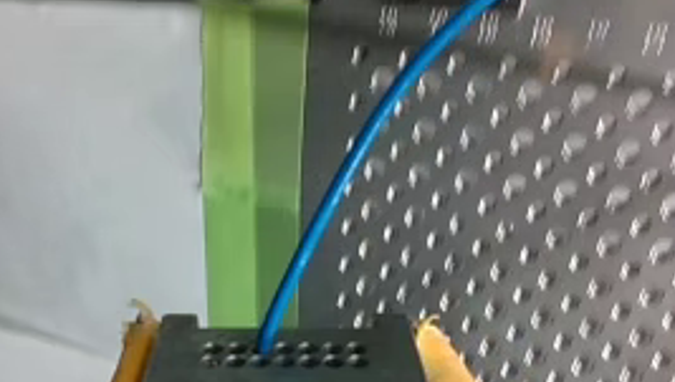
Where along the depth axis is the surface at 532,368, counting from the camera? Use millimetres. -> 353
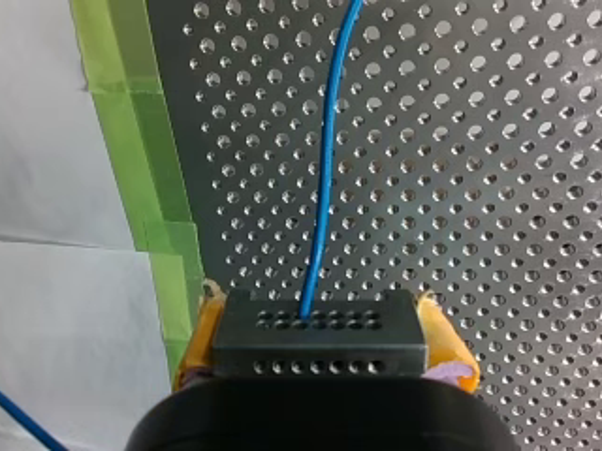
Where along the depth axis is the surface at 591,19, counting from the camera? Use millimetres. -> 305
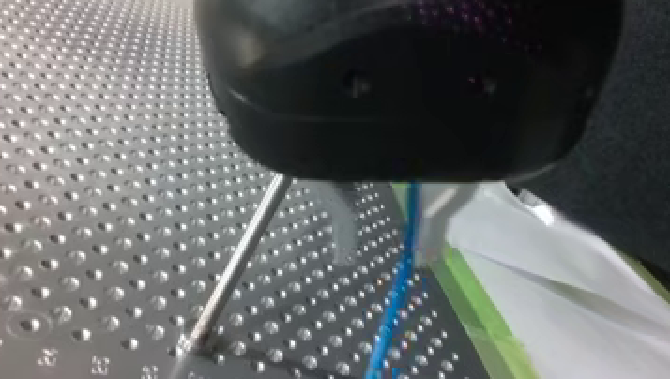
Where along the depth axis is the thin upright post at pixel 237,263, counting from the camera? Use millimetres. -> 246
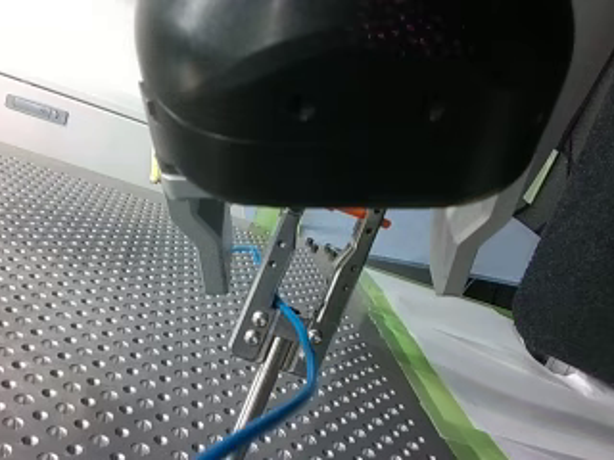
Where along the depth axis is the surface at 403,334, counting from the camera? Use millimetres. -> 606
